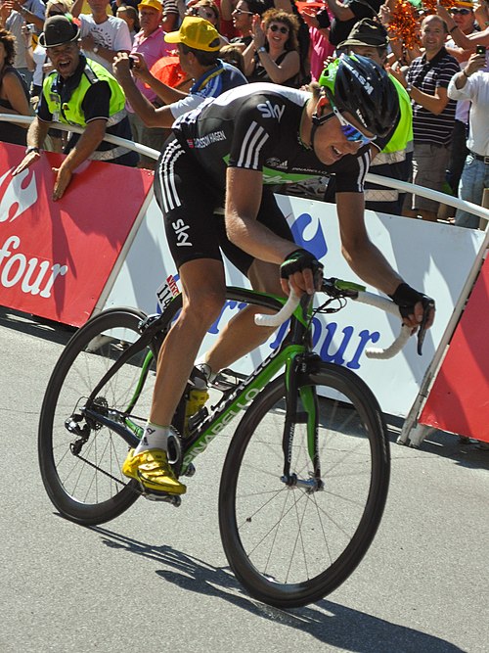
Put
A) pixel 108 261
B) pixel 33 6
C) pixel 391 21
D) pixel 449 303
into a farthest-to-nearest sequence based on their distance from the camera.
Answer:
pixel 33 6 > pixel 391 21 > pixel 108 261 > pixel 449 303

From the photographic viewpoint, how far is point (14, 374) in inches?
282

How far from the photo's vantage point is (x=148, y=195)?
8195mm

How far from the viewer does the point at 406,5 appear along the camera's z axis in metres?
9.56

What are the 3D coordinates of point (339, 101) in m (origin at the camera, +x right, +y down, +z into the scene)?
(0.34, -0.80, 3.91)

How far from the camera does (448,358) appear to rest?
6773 millimetres

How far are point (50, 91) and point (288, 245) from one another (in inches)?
210

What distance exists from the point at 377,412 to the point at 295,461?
440 mm

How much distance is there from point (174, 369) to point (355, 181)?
1.05 m

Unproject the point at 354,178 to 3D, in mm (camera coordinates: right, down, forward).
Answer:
(443, -594, 4414)

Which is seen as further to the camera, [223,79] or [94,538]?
[223,79]

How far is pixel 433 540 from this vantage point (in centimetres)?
506

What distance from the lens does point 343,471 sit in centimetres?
398

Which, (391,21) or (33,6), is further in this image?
(33,6)

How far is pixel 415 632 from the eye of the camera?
398 cm

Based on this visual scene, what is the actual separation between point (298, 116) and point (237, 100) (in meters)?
0.32

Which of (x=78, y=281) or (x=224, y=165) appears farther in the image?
(x=78, y=281)

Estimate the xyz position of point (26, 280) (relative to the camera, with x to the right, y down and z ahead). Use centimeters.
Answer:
(-173, -37, 873)

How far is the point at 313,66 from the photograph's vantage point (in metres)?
10.5

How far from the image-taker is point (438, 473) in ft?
20.6

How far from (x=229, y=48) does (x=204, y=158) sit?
5198 millimetres

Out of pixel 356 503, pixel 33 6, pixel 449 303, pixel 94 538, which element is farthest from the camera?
pixel 33 6

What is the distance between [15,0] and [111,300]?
6145 millimetres
